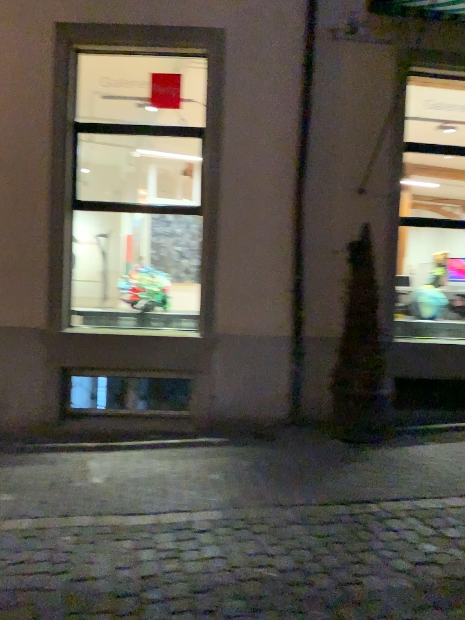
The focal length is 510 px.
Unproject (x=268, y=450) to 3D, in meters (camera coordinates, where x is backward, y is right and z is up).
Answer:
(-4.87, 0.35, -1.39)

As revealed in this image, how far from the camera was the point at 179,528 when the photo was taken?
3.36 m

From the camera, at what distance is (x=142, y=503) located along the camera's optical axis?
12.3ft

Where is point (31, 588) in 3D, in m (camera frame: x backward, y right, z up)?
(-2.65, -1.03, -1.47)

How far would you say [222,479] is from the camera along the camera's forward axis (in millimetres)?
4223

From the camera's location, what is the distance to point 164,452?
192 inches

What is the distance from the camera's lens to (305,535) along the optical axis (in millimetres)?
3232

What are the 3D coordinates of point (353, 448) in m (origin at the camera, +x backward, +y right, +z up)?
(-4.88, 1.16, -1.37)

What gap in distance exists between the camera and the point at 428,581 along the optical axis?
2.66m

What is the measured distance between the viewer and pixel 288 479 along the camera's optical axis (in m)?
4.19

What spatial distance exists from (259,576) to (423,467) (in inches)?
86.2

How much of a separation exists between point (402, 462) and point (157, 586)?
2.61 metres

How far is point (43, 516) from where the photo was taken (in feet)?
11.8

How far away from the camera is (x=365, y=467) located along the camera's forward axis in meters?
4.40
